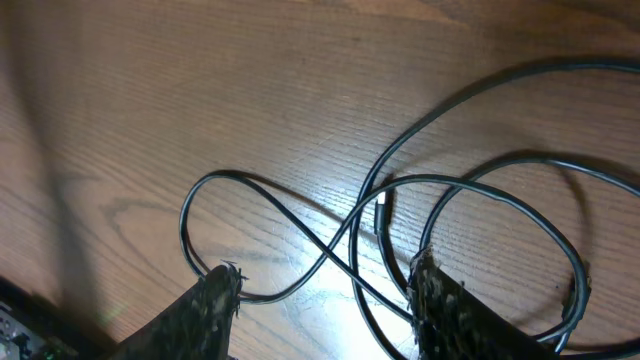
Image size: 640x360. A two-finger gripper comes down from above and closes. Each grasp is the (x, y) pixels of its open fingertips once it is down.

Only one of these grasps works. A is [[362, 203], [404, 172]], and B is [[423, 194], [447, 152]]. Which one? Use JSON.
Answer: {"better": "B", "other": "finger_hits_object"}

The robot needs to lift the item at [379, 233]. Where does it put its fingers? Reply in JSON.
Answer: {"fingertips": [[372, 155], [402, 215]]}

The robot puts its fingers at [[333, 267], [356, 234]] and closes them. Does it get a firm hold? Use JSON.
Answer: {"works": true}

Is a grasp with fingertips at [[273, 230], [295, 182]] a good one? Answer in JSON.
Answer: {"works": false, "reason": "slips"}

